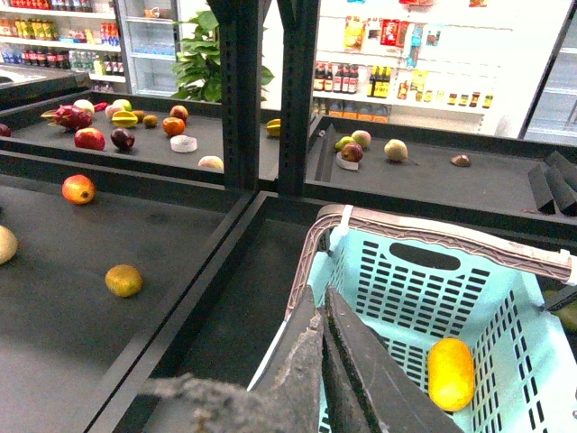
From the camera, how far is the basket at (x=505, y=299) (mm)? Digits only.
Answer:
514
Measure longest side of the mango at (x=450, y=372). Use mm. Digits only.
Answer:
109
